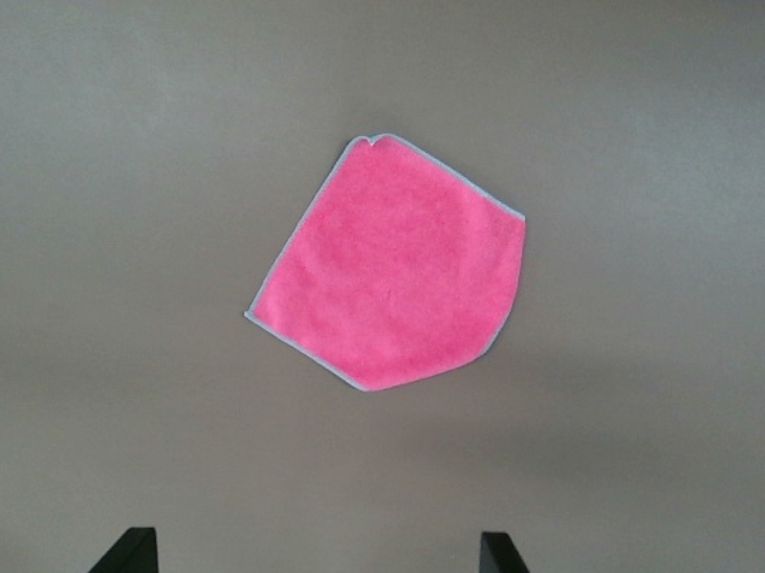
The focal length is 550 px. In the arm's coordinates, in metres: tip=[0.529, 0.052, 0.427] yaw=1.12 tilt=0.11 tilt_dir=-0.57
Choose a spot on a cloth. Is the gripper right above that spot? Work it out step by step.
Cloth: at (392, 282)
Spot straight below the gripper: (350, 307)
Error right in the image ≈ 0.043 m
Error up in the image ≈ 0.025 m
Image right, in the arm's axes = (cos(yaw), sin(yaw)) = (cos(1.12), sin(1.12)) = (0.436, 0.900)
Image up, in the arm's axes = (-sin(yaw), cos(yaw)) = (-0.900, 0.436)
Move = error right * image right + error up * image up = 0.043 * (0.436, 0.900) + 0.025 * (-0.900, 0.436) = (-0.004, 0.050) m
Goal = tip + move = (0.529, 0.052) + (-0.004, 0.050) = (0.525, 0.102) m
Distance to move = sqrt((-0.004)^2 + 0.050^2) = 0.050 m
Lined up (within 0.02 m)? 0.050 >= 0.02, so no
